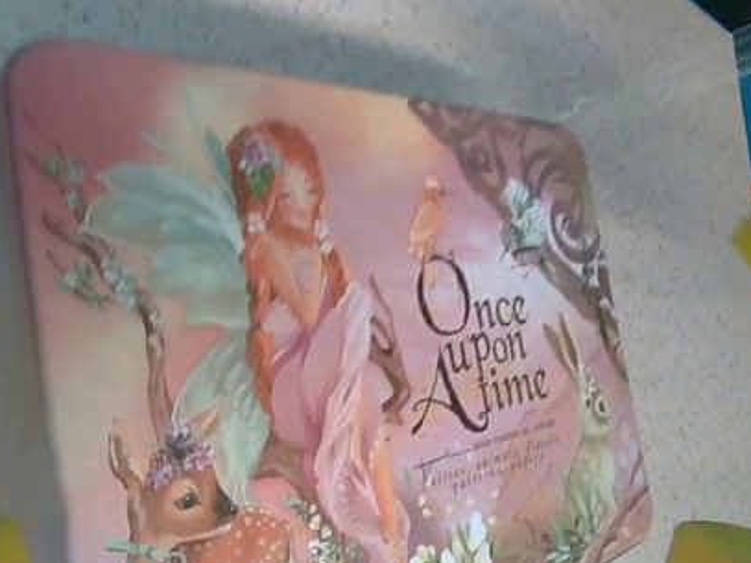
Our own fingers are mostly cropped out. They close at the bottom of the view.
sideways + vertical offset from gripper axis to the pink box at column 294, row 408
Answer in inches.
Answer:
Aligning the claw with the pink box at column 294, row 408 in the end effector's frame takes 0.5 in left and 1.7 in down.
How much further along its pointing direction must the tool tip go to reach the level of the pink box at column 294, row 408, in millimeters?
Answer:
Close to 90 mm.
